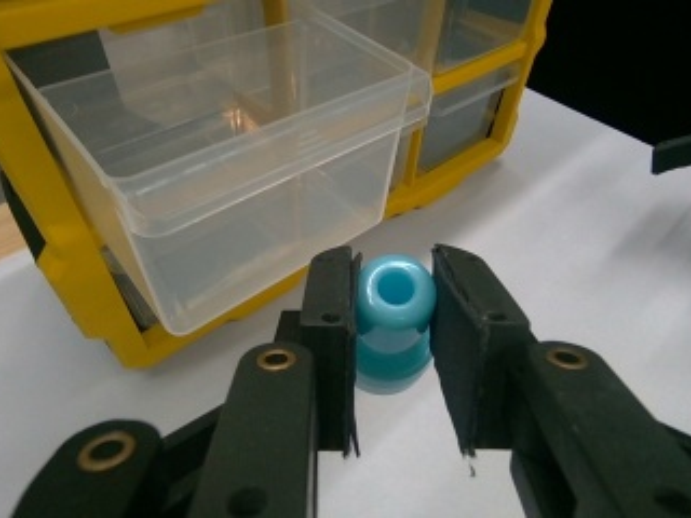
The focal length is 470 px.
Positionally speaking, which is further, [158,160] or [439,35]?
[439,35]

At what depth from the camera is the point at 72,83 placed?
0.529 ft

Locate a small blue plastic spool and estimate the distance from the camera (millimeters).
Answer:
(394,324), 90 millimeters

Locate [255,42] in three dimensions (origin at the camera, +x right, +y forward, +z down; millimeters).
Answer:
(-38, 199, -92)

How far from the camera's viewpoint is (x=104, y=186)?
12.5 cm

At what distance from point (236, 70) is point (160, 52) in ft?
0.115

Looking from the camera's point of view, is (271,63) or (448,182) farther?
(448,182)

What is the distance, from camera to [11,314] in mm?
323

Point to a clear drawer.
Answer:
(242, 162)

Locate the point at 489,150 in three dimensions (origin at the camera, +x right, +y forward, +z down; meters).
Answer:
(0.136, 0.445, -0.104)

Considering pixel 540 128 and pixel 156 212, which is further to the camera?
pixel 540 128

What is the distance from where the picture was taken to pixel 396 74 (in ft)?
0.596

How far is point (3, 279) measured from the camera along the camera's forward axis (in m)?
0.342

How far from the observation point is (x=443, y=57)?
323 mm

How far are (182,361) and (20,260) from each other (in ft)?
0.540

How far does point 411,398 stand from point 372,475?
0.055 meters

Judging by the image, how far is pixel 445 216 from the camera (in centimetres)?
41.2

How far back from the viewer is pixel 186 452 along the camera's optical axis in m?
0.067

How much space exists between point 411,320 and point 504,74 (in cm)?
36.1
